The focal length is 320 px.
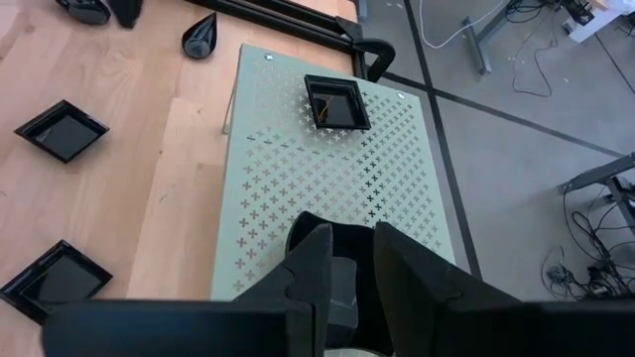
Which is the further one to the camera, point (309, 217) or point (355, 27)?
point (355, 27)

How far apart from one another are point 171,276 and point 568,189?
8.996ft

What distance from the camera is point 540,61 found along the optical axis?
125.79 inches

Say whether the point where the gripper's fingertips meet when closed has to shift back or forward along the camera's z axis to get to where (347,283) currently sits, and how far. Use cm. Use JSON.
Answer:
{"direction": "forward", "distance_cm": 14.8}

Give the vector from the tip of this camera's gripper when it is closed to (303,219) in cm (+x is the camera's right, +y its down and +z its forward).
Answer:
(-2.2, 0.9, 12.4)

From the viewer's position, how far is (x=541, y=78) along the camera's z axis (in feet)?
9.931

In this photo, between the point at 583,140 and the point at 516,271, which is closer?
the point at 516,271

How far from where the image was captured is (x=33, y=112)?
371 mm

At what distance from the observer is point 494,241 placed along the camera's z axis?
180.9 centimetres

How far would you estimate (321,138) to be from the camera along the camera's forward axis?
0.325m

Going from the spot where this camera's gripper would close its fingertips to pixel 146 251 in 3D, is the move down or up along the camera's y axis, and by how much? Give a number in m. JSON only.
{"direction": "down", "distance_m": 0.059}

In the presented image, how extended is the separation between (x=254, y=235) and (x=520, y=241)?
2.088 metres

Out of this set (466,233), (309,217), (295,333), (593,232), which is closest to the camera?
(295,333)

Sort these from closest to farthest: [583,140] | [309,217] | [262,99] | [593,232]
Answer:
[309,217] → [262,99] → [593,232] → [583,140]

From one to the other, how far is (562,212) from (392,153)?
2451 mm

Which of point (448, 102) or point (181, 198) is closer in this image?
point (181, 198)

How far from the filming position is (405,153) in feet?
1.188

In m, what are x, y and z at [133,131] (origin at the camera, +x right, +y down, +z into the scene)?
(-0.236, -0.064, 0.408)

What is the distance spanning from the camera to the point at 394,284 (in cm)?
8.3

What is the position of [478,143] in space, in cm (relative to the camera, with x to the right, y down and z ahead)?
(108.7, -25.7, 216.8)

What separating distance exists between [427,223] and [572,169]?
2.891 meters

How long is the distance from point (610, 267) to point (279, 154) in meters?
2.646

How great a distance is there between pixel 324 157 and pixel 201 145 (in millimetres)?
206

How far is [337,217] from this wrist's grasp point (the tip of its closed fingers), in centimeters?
18.2

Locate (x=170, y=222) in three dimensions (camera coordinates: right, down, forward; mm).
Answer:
(-174, 49, 376)

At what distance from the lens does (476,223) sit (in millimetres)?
1817

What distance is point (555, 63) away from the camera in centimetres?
332.8
